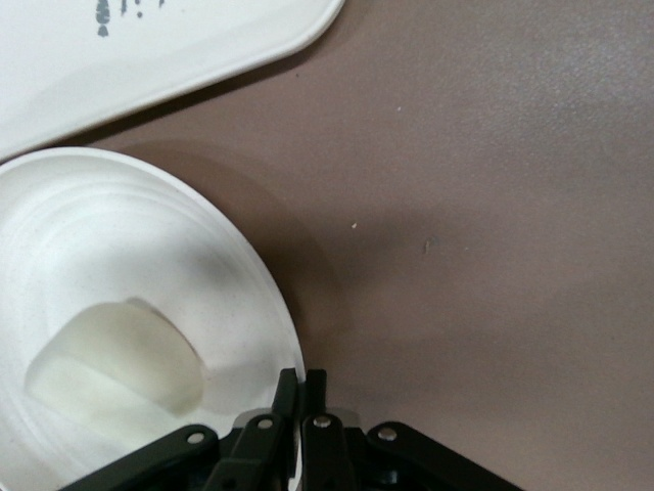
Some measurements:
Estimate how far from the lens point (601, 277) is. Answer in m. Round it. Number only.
0.14
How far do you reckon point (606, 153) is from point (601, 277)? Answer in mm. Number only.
43
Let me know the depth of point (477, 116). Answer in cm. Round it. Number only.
14
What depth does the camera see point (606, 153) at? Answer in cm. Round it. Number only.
13
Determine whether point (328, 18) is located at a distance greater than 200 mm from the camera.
no
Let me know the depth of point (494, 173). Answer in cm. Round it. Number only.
14
